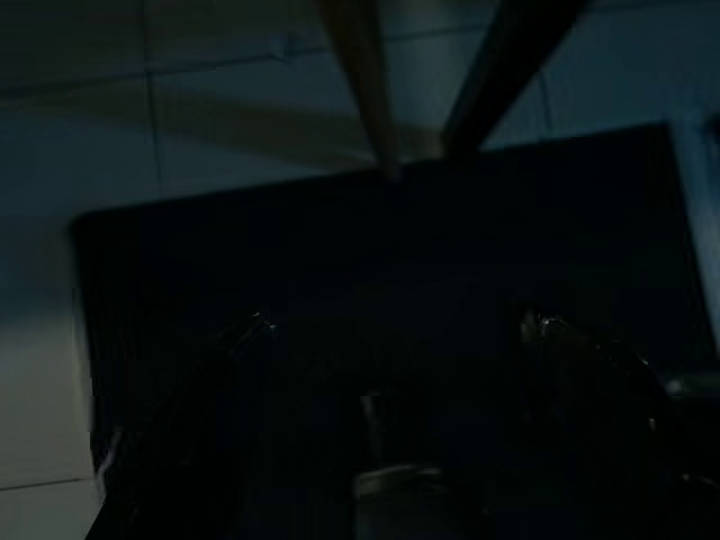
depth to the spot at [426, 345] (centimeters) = 63.8
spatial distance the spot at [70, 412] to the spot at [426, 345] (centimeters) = 53.9
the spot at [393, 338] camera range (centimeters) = 64.0
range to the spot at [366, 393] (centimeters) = 63.5
